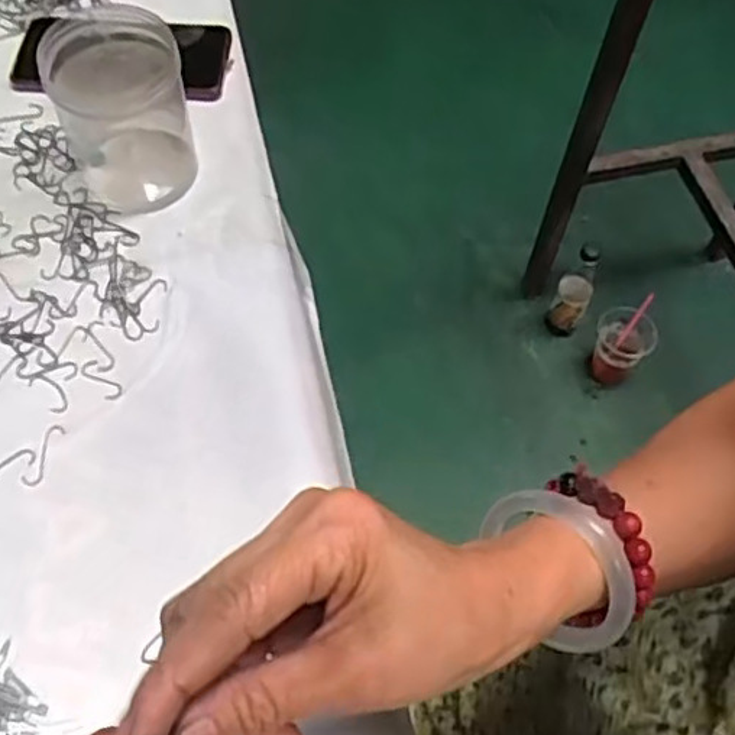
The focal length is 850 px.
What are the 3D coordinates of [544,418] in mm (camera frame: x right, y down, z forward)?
(307, 88, 1477)

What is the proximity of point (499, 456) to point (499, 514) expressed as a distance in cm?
113.5

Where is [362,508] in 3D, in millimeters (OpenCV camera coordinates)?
(-1, 41, 253)

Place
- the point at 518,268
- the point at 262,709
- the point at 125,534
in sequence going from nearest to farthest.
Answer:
the point at 262,709 → the point at 125,534 → the point at 518,268

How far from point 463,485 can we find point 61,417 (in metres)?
0.957

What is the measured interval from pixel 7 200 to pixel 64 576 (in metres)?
0.286

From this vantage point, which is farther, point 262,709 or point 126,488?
point 126,488

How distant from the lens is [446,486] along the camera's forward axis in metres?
1.410

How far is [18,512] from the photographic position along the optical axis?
510 millimetres

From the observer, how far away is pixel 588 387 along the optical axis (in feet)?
4.935

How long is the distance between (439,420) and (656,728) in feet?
3.303

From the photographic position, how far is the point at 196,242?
609 mm

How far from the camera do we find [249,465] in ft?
1.746

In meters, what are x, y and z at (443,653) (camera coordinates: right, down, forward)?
(0.023, 0.085, 0.256)

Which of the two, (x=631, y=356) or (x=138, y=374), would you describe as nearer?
(x=138, y=374)

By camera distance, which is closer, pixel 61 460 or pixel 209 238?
pixel 61 460

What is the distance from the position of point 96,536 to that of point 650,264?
135.0 centimetres

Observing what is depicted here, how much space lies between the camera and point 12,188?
62.3 centimetres

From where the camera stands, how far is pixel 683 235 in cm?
165.8

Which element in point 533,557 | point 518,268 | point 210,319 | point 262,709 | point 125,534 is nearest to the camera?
point 262,709

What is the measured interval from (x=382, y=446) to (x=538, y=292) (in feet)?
1.408

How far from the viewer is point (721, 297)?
1635mm

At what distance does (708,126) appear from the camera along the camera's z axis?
90.24 inches
